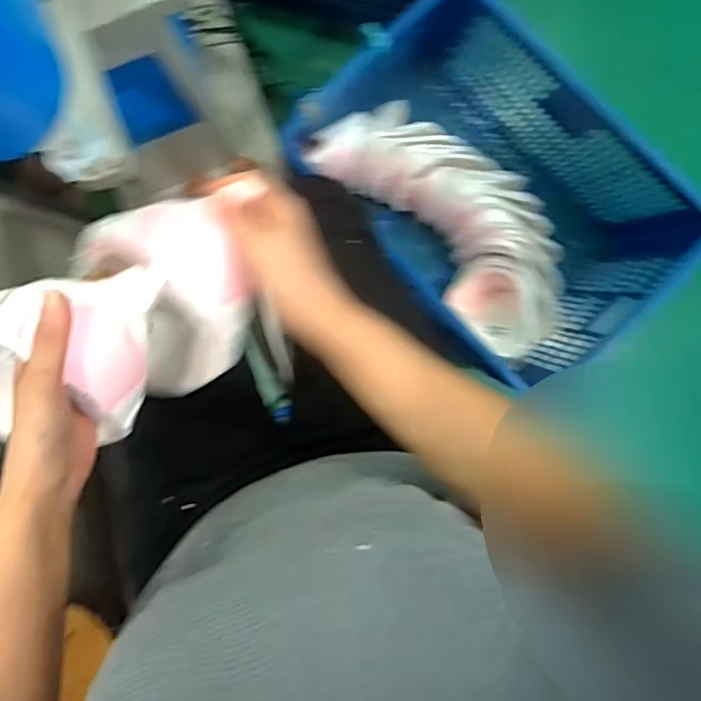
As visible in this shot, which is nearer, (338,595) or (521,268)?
(338,595)

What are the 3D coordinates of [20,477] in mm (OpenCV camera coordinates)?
(-199, 75, 322)

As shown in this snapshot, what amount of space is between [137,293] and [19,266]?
1.464 feet

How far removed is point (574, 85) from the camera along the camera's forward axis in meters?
0.85

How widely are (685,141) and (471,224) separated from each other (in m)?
0.99

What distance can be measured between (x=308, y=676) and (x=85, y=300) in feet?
0.83

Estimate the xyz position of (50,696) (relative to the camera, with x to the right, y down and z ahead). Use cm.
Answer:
(-18.3, 20.4, 34.6)

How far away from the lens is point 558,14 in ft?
5.99

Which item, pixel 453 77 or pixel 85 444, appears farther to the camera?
pixel 453 77

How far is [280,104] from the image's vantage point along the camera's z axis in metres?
1.12

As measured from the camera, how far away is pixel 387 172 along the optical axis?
1.00 metres

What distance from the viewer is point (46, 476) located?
329 mm

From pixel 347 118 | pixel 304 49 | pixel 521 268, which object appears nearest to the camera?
pixel 347 118

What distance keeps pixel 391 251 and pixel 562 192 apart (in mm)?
362

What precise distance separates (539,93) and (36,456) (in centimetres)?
94.8

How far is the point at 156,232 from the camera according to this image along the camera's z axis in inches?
14.66

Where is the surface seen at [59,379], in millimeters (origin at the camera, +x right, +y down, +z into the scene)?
(-182, 16, 325)

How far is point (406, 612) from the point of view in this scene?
250 mm

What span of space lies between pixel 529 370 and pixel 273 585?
0.80m

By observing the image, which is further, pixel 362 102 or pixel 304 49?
pixel 304 49

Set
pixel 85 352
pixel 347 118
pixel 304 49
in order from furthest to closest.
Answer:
pixel 304 49 > pixel 347 118 > pixel 85 352

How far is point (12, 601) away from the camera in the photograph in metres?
0.33

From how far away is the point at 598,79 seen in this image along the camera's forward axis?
1.82 metres
